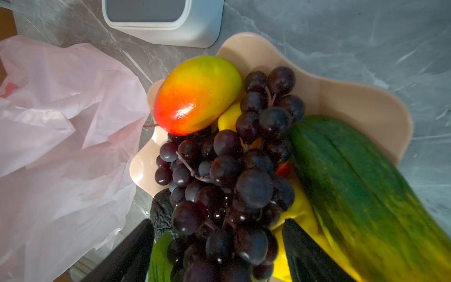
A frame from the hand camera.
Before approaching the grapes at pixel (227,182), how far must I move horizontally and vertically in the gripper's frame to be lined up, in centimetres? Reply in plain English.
The in-plane displacement from the gripper axis to the grapes at pixel (227,182) amounts to 0.3 centimetres to the right and 2.5 centimetres up.
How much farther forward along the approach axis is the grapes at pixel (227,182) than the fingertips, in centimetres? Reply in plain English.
The gripper's remaining advance to be level with the grapes at pixel (227,182) is 0.9 centimetres.
